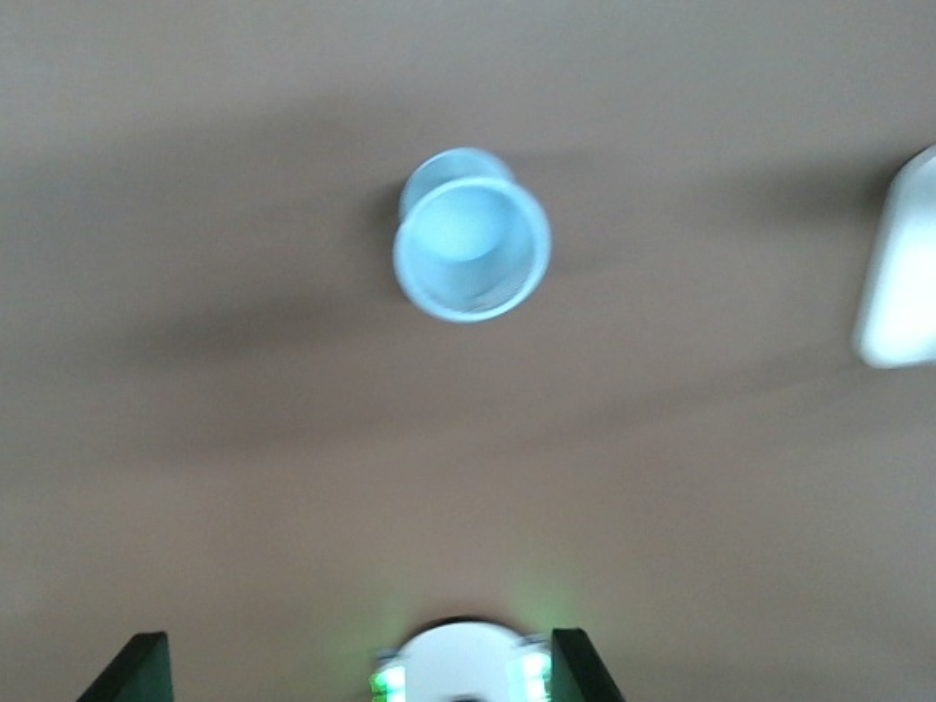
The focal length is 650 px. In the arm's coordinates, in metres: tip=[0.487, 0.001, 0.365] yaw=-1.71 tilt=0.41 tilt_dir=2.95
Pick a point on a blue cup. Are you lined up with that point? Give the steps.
Blue cup: at (471, 237)
Where the gripper would land: (395, 236)
Gap right in the image ~ 0.056 m
Gap up in the image ~ 0.002 m
Image right, in the arm's axes = (cos(yaw), sin(yaw)) = (cos(-1.71), sin(-1.71)) = (-0.139, -0.990)
Image up, in the arm's axes = (-sin(yaw), cos(yaw)) = (0.990, -0.139)
Move = gap right * image right + gap up * image up = 0.056 * (-0.139, -0.990) + 0.002 * (0.990, -0.139) = (-0.006, -0.056) m
Target = tip + move = (0.487, 0.001) + (-0.006, -0.056) = (0.481, -0.055) m
Distance to move = sqrt((-0.006)**2 + (-0.056)**2) = 0.056 m
Lined up (within 0.02 m)? 0.056 >= 0.02, so no
